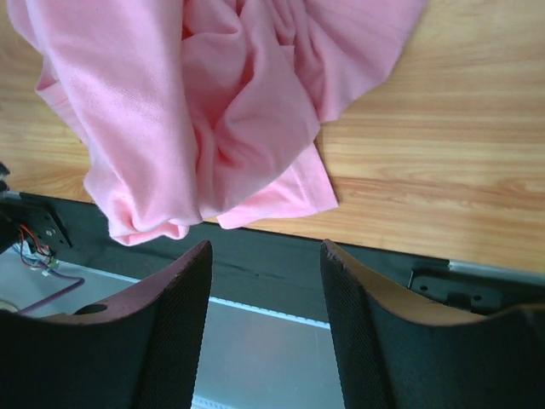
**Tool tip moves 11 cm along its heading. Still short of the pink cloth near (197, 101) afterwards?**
No.

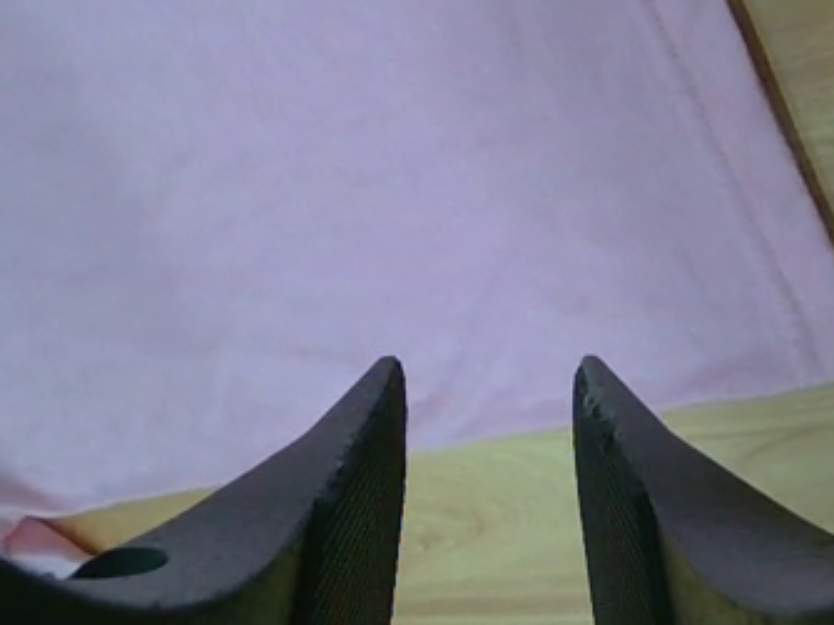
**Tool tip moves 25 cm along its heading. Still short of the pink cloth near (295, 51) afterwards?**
No.

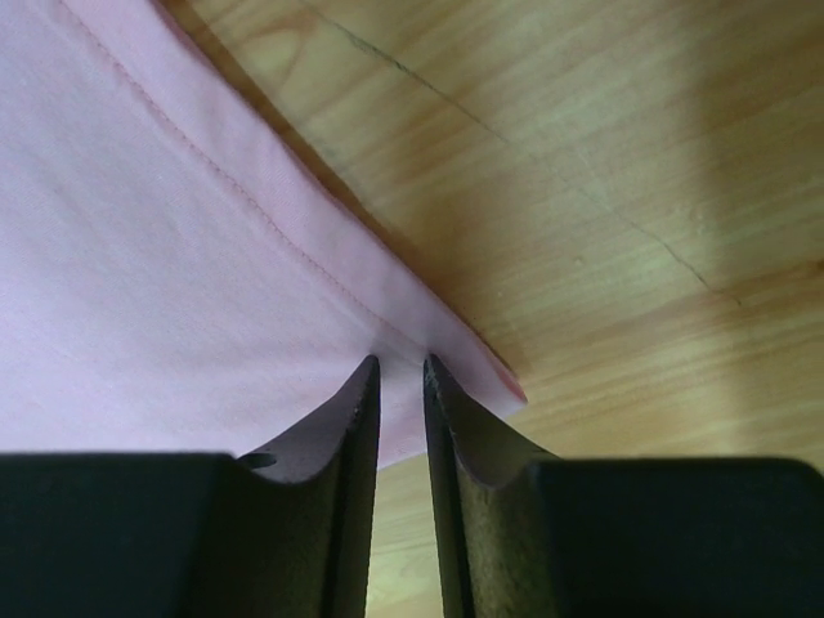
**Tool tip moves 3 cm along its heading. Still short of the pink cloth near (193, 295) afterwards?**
No.

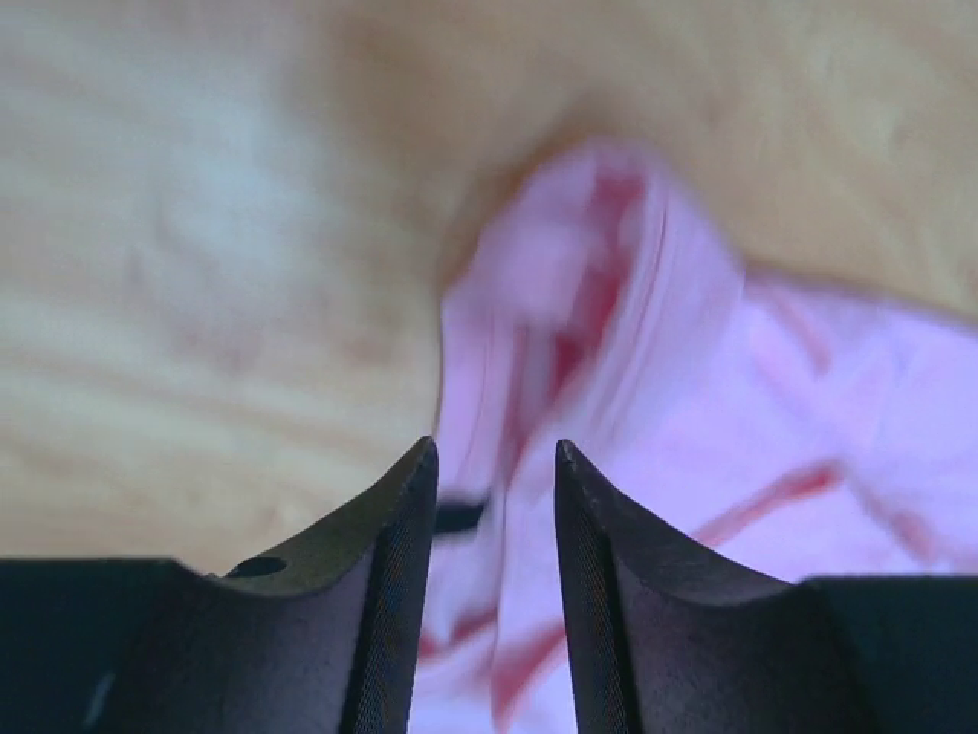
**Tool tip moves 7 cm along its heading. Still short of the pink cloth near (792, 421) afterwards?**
No.

